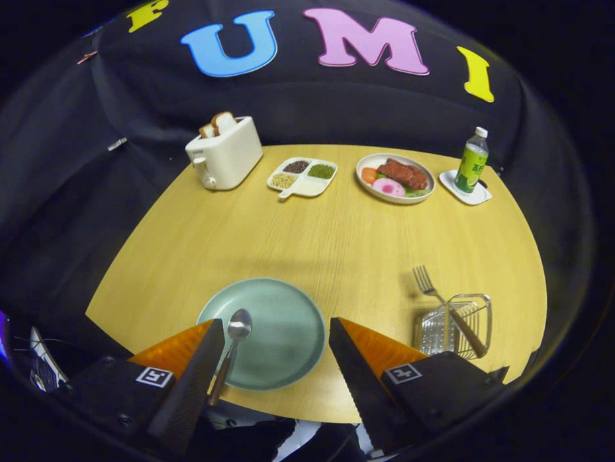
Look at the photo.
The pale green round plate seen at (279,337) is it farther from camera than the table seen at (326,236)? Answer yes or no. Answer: no
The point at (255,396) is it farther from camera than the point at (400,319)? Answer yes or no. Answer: no
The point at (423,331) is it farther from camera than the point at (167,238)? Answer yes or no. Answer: no
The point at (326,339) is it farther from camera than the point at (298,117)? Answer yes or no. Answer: no
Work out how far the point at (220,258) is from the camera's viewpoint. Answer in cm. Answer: about 39 cm
